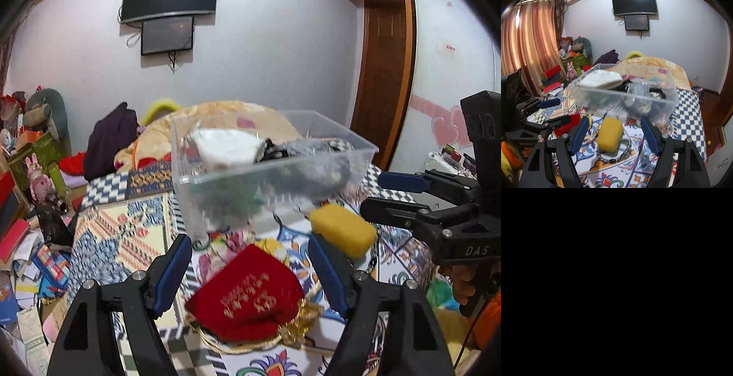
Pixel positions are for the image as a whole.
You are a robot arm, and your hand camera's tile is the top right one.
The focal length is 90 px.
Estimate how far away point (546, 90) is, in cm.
77.0
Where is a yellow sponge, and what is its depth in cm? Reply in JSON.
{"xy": [610, 133], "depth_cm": 14.0}
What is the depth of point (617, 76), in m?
0.255
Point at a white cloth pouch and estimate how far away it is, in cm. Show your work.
Pixel: (601, 81)
Opposite edges: (583, 78), (623, 80)
Size in pixels = √((623 − 583)² + (80 − 78)²) = 40 px
Physical size ≈ 11.0 cm
Depth = focal length × physical size ÷ size in pixels = 90 × 11.0 ÷ 40 = 24.8 cm
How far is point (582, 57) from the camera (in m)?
1.564
